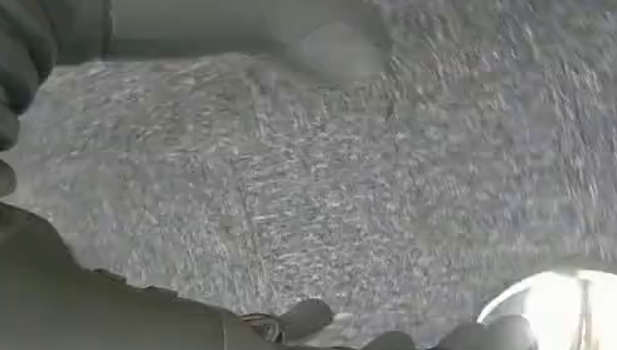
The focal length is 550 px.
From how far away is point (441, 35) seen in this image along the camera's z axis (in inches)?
28.77

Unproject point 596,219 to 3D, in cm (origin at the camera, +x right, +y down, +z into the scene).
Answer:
(37.0, 5.7, 65.4)

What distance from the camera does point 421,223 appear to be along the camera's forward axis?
2.619ft

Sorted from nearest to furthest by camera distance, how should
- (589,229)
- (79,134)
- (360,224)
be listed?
(589,229)
(360,224)
(79,134)

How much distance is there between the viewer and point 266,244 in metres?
0.967

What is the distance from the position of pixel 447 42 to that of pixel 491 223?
0.257m

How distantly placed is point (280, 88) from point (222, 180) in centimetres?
20.9

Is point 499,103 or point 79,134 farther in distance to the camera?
point 79,134

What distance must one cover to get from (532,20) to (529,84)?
0.080 m

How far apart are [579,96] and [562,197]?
132 millimetres

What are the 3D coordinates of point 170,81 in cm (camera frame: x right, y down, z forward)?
(-23.7, -16.4, 101.2)

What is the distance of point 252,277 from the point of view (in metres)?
0.997

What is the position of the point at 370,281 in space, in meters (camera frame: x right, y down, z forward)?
(0.101, 0.171, 0.865)

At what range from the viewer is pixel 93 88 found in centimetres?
111.5

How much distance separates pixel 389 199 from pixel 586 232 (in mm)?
283

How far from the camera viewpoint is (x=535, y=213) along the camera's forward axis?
697 millimetres

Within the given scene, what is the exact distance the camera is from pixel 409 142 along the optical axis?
78.7cm

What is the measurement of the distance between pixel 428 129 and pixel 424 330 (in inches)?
12.40

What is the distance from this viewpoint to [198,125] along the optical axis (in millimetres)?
997

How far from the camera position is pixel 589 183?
651 mm

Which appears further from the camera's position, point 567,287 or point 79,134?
point 79,134

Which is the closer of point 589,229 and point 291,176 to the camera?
point 589,229

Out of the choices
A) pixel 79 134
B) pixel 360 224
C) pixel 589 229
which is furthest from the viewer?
pixel 79 134
